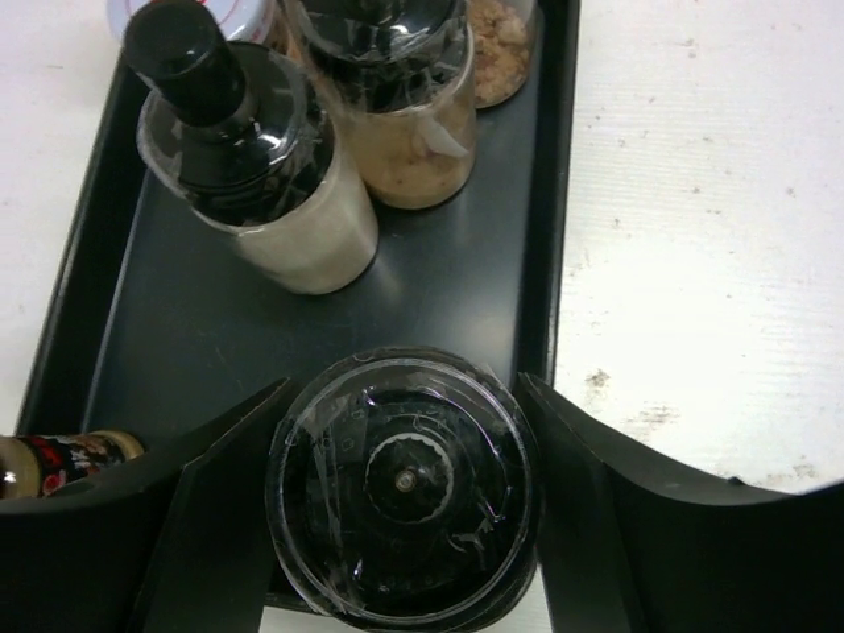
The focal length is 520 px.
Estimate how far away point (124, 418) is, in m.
0.26
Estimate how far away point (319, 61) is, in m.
0.17
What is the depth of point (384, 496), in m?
0.11
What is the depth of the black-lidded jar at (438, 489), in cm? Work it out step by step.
True size ~ 5.7 cm
Edge pixels: (267, 489), (540, 489)
Apparent size = 540 - 267 = 273 px
Depth = focal length * true size / apparent size = 520 * 5.7 / 273 = 10.9 cm
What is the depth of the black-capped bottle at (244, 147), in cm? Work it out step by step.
True size ~ 5.5 cm
Edge pixels: (190, 204), (307, 81)
Apparent size = sqrt((307 - 190)**2 + (204 - 81)**2) = 170 px
Depth = focal length * true size / apparent size = 520 * 5.5 / 170 = 16.8 cm
